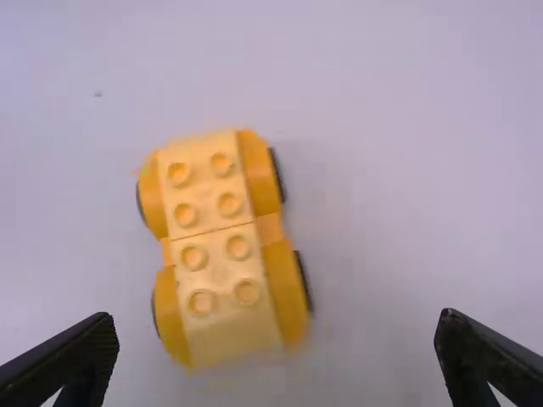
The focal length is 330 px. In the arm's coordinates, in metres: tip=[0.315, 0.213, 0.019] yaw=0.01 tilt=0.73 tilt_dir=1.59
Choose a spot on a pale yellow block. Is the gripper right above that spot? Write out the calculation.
Pale yellow block: pixel (226, 309)
Where the gripper would land: (276, 324)
Offset right in the picture ~ -0.016 m
Offset up in the picture ~ 0.006 m
Picture right, in the arm's axes = (cos(yaw), sin(yaw)) = (cos(0.01), sin(0.01)) = (1.000, 0.010)
Picture up, in the arm's axes = (-sin(yaw), cos(yaw)) = (-0.010, 1.000)
Move = offset right * picture right + offset up * picture up = -0.016 * (1.000, 0.010) + 0.006 * (-0.010, 1.000) = (-0.016, 0.006) m
Goal = tip + move = (0.315, 0.213) + (-0.016, 0.006) = (0.299, 0.219) m
Distance to move = sqrt((-0.016)**2 + 0.006**2) = 0.017 m
Lined up (within 0.02 m)? 0.017 < 0.02, so yes
